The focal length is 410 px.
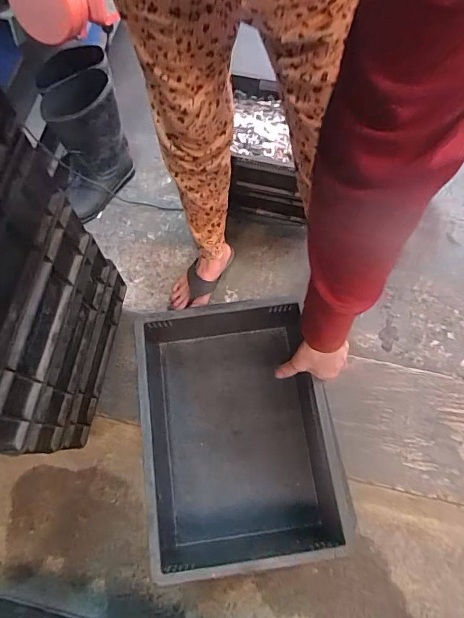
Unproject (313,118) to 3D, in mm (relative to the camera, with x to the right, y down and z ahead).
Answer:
(103, -241, 518)

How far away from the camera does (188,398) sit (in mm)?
660

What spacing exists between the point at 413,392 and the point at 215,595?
1.672 feet

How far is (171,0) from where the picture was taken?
48.0cm

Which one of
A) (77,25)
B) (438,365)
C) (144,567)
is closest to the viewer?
(144,567)

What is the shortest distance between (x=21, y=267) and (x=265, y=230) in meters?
0.742

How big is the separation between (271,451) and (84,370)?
0.334m

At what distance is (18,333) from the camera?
1.602 ft

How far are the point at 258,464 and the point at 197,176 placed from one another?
52.5 cm

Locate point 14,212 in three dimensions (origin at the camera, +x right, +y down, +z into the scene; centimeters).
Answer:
(-23.5, -10.4, 44.0)

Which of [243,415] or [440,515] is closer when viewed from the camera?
[243,415]

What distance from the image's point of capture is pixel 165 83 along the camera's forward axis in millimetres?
579

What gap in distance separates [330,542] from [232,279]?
68.8 centimetres

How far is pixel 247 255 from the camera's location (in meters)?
1.099

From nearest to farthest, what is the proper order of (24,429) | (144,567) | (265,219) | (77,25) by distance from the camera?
(24,429) → (144,567) → (77,25) → (265,219)

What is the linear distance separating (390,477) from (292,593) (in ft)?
0.880

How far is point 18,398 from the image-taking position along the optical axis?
0.529 meters

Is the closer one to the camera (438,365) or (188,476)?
(188,476)

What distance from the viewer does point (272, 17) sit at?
43.8 centimetres

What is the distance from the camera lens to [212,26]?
52.3 centimetres

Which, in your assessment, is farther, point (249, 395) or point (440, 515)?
point (440, 515)

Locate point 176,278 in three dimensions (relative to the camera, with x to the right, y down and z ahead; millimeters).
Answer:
(-146, -79, 1072)

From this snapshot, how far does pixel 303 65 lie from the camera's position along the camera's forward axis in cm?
47.5
